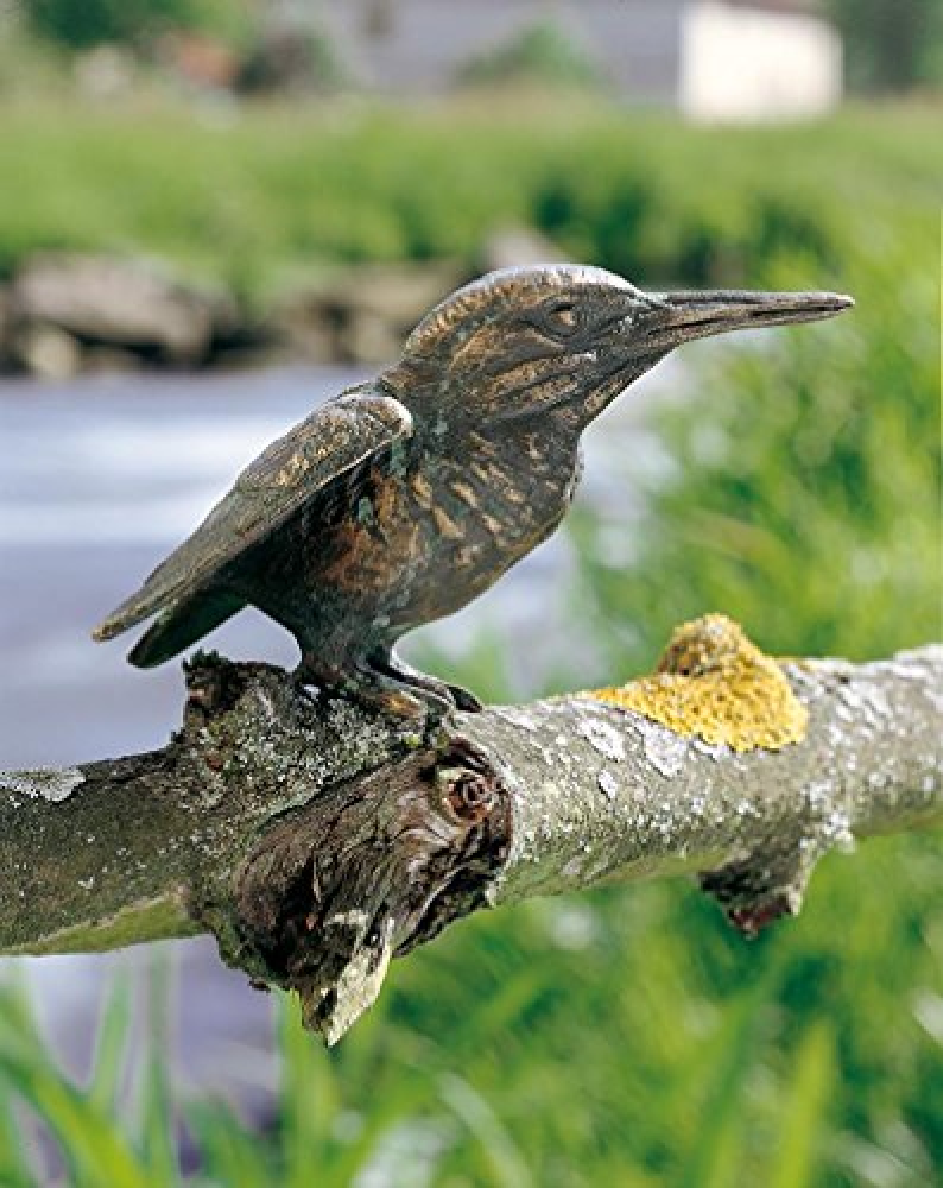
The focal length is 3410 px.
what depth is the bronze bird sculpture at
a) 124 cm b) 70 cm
b
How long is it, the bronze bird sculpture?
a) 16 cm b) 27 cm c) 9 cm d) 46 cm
a
